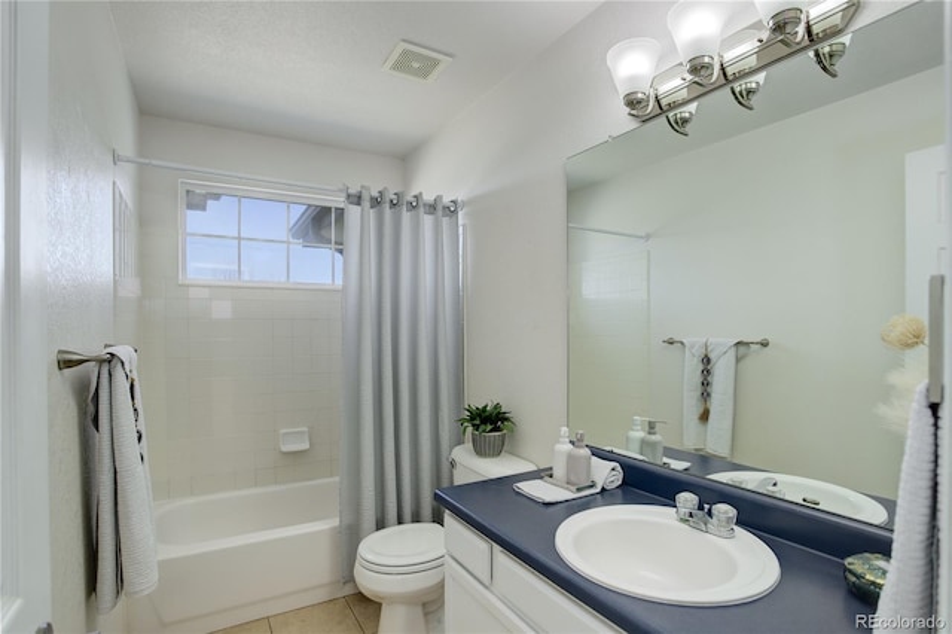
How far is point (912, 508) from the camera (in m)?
0.487
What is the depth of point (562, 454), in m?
1.550
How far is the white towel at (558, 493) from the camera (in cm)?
150.6
